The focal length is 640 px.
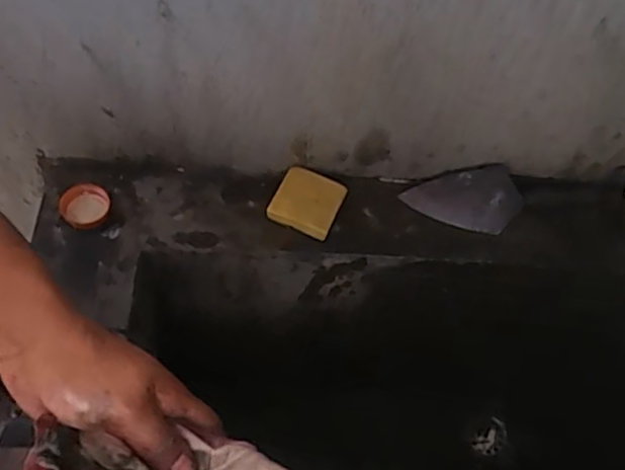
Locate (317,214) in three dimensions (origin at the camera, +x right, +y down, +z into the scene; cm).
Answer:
(0.5, -2.4, 74.9)

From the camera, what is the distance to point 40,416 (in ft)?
1.247

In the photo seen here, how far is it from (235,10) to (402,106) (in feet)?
0.716

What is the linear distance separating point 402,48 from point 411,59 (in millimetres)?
19

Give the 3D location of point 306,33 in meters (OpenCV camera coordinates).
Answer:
(-0.005, -0.197, 0.631)

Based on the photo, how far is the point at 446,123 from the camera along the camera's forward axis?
0.734 metres

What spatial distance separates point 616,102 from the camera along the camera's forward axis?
68.1 centimetres

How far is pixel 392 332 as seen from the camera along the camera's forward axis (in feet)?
3.095

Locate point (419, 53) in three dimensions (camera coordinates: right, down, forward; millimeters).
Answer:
(108, -183, 648)

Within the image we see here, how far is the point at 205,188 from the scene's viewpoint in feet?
2.591

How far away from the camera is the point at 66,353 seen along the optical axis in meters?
0.355

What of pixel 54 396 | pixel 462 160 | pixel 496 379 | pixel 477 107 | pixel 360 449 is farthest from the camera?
pixel 360 449

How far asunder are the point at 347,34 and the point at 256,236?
257 millimetres

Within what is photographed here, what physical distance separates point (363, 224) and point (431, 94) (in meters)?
0.178

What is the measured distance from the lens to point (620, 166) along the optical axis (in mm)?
774

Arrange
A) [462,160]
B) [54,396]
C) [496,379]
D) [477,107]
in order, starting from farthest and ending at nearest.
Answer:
[496,379], [462,160], [477,107], [54,396]

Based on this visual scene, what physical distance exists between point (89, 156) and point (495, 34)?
48.7 centimetres

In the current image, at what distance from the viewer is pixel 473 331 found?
0.919 meters

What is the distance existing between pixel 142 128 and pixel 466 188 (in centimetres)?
38.5

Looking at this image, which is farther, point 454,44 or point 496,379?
point 496,379

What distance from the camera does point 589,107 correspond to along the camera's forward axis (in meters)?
0.690

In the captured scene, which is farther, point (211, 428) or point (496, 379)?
point (496, 379)

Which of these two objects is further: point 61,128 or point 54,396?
point 61,128
